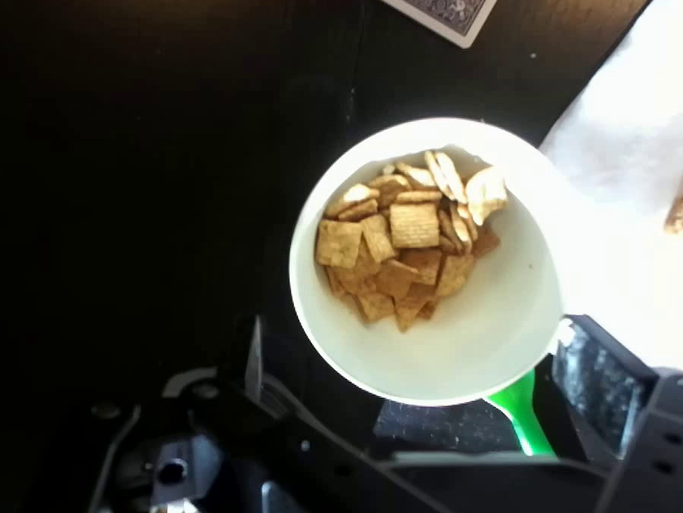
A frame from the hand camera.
Could a parallel gripper set to 0.21 m close around the white bowl? Yes or no?
Yes

how far away is the white bowl from the camera in this shot
0.24 m

how far is it the green spoon seen at (513, 399) to the white bowl seen at (436, 365)
0.07 m

